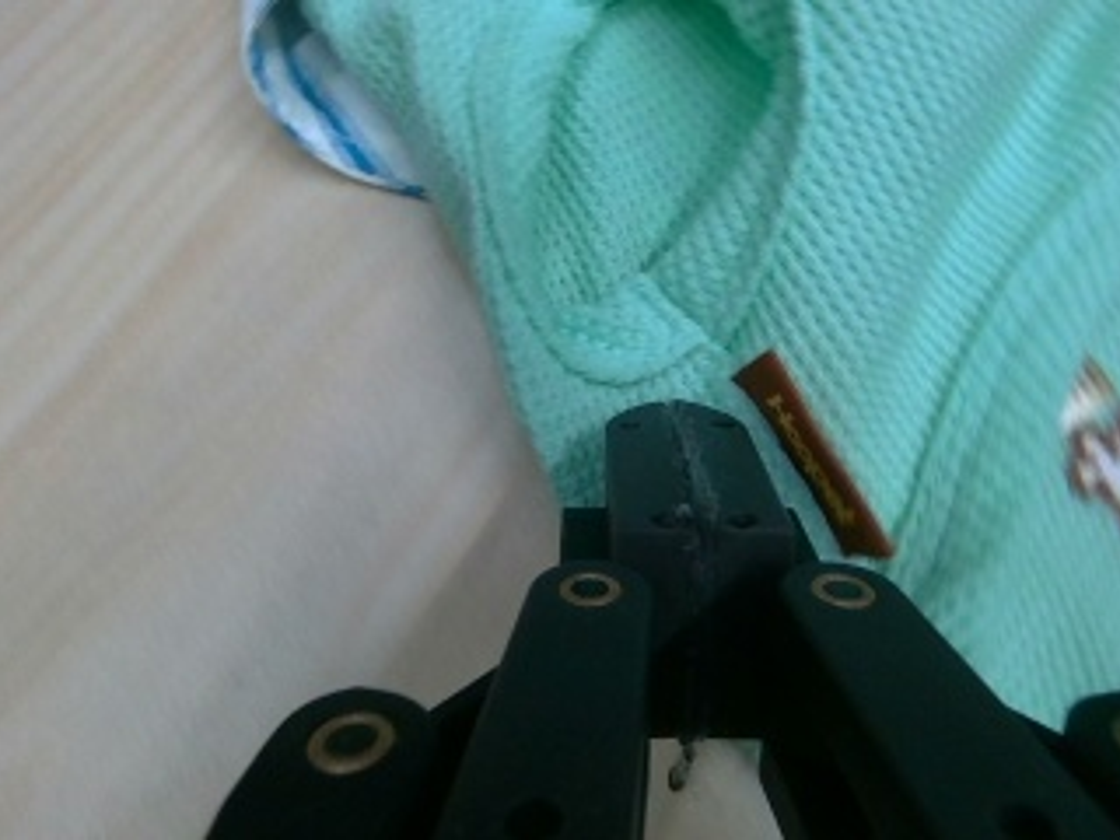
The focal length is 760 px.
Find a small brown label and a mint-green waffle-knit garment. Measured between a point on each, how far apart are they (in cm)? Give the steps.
Small brown label: pixel (764, 376), depth ≈ 9.8 cm
Mint-green waffle-knit garment: pixel (974, 201), depth ≈ 10.8 cm
Gap in the image plane ≈ 4.1 cm
Depth gap = 10.8 - 9.8 = 1.0 cm
Total distance = √(gap in the image plane² + depth gap²) = √(4.1² + 1.0²) = 4.2 cm
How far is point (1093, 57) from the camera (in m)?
0.122
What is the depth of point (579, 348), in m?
0.098
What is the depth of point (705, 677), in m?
0.078
